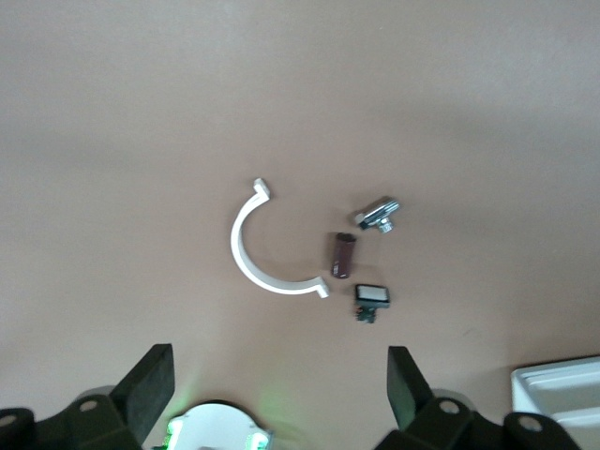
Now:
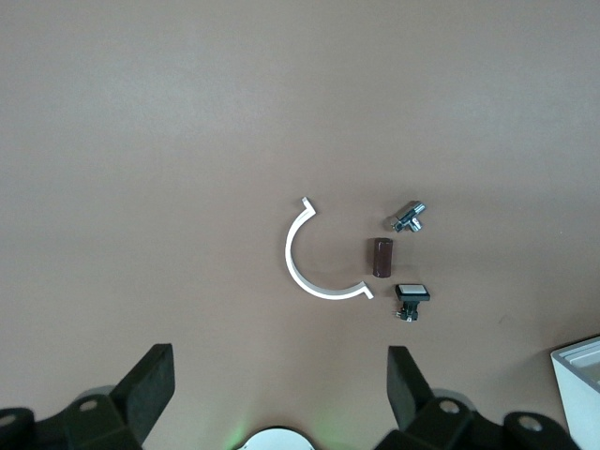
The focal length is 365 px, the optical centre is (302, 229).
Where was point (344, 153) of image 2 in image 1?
[310, 131]
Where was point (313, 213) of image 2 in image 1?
[268, 197]
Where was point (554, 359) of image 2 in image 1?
[515, 378]
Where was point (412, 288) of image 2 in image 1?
[372, 291]
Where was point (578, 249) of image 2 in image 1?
[569, 272]
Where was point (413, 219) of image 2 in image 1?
[383, 219]
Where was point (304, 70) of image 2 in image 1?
[267, 18]
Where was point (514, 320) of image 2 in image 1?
[480, 334]
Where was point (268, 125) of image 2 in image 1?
[219, 85]
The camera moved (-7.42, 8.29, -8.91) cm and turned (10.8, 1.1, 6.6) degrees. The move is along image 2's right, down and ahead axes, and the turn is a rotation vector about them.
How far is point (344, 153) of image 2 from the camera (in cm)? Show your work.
Same point in image 1: (310, 131)
Lens distortion: small
Corrected for the turn = (310, 131) rotated by (-10.8, -1.1, -6.6) degrees = (296, 202)
Disparity in y = 202 - 153 = 49 px
Pixels from centre = 202 - 229 = -27 px
Depth = (focal length · move down - pixels from centre · move ahead) / disparity = (365 · 8.29 - (-27) · (-8.91)) / 49 = (3025.85 - 240.57) / 49 = 2785.28 / 49 = 56.8 cm
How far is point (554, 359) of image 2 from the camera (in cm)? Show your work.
Same point in image 1: (515, 378)
Lens distortion: small
Corrected for the turn = (515, 378) rotated by (-10.8, -1.1, -6.6) degrees = (547, 435)
Disparity in y = 435 - 359 = 76 px
Pixels from centre = 435 - 229 = 206 px
Depth = (focal length · move down - pixels from centre · move ahead) / disparity = (365 · 8.29 - 206 · (-8.91)) / 76 = (3025.85 - (-1835.46)) / 76 = 4861.31 / 76 = 64.0 cm
